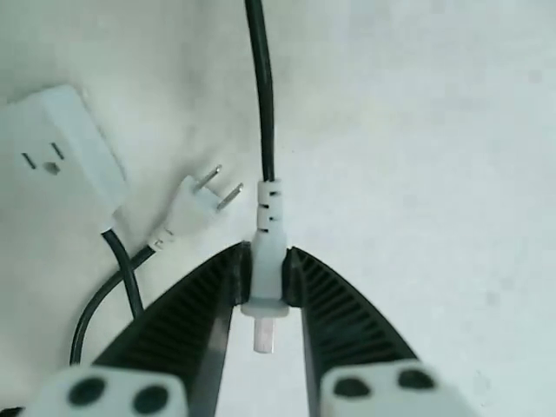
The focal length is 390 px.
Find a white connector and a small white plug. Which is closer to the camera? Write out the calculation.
White connector: at (265, 306), depth ≈ 12.7 cm
Small white plug: at (195, 206), depth ≈ 17.1 cm
Comparison: 12.7 < 17.1
Closer: white connector
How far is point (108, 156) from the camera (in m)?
0.156
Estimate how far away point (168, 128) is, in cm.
15.4
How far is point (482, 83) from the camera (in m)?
0.144
